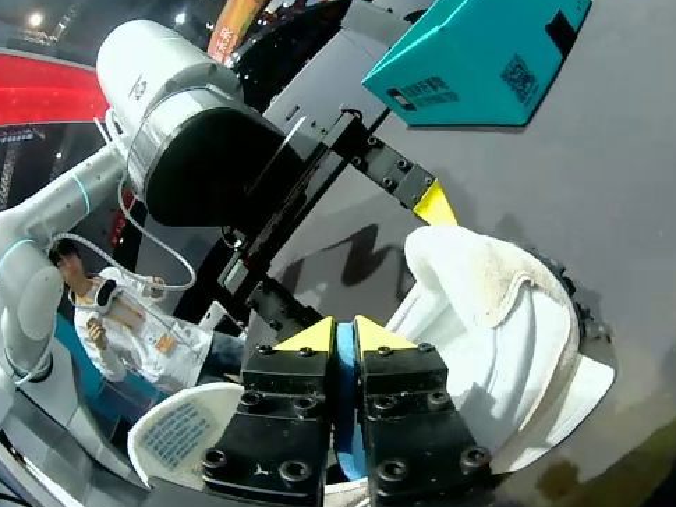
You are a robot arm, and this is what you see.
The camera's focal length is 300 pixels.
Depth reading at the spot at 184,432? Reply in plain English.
Roughly 3.8 inches.

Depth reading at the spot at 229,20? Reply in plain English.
Roughly 181.6 inches.

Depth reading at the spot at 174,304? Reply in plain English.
Roughly 100.0 inches.

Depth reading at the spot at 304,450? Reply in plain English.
Roughly 2.3 inches.

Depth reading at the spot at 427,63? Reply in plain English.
Roughly 11.1 inches.

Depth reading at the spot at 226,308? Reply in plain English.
Roughly 89.7 inches.

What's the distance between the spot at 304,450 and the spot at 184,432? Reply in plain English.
Estimated: 3.0 inches.

